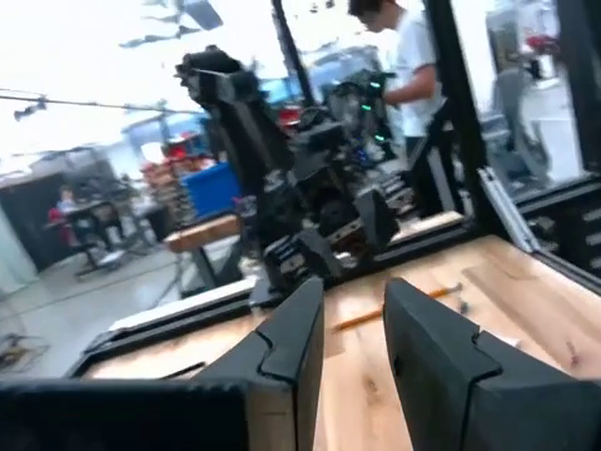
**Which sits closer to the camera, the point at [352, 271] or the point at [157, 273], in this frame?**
Looks like the point at [352, 271].

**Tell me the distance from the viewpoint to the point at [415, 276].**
About 2.0 feet.

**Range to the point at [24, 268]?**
Close to 16.0 feet.

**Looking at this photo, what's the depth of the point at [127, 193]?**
The depth is 16.9 feet.

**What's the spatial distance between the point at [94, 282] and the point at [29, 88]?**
~7.3 feet

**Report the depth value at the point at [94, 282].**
Roughly 15.6 feet.

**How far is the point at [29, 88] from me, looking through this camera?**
Looks like 14.9 feet.

